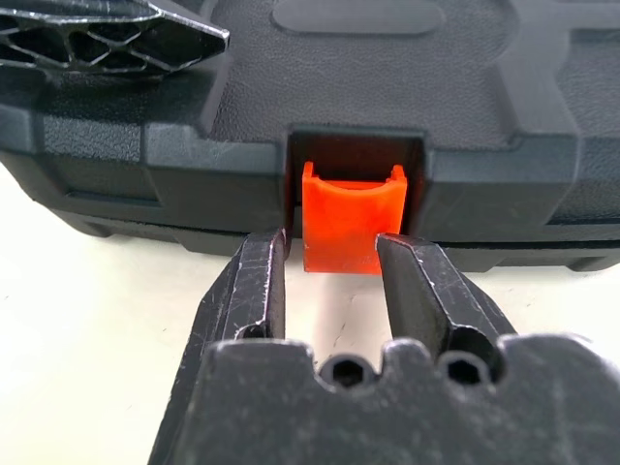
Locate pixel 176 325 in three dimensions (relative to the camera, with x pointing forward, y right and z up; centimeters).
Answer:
(13.8, -4.7, -3.4)

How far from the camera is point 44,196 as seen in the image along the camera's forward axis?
120mm

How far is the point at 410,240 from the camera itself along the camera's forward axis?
0.312ft

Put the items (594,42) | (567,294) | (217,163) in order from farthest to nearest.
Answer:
(567,294), (594,42), (217,163)

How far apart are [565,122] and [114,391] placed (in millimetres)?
156

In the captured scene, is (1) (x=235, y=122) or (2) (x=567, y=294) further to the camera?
(2) (x=567, y=294)

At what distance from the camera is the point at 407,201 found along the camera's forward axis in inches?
4.27

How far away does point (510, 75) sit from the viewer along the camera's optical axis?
0.113 meters

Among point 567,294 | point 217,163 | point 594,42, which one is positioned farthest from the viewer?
point 567,294

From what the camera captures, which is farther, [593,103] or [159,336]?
[159,336]

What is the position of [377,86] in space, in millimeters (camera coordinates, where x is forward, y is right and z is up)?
(111, 20, 41)

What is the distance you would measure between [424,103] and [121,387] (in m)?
0.130

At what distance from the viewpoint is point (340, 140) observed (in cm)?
10.3

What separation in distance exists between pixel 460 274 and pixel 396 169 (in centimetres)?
3.9

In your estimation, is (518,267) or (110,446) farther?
(518,267)

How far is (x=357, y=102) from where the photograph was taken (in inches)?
4.23

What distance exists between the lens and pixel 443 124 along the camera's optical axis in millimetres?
102

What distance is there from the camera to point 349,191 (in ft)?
0.334

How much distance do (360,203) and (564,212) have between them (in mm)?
59

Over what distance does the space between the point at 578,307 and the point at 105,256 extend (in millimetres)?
180

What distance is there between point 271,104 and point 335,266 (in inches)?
2.01

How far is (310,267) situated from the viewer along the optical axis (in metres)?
0.121

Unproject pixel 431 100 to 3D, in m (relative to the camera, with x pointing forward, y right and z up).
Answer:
(0.108, 0.035, 0.036)
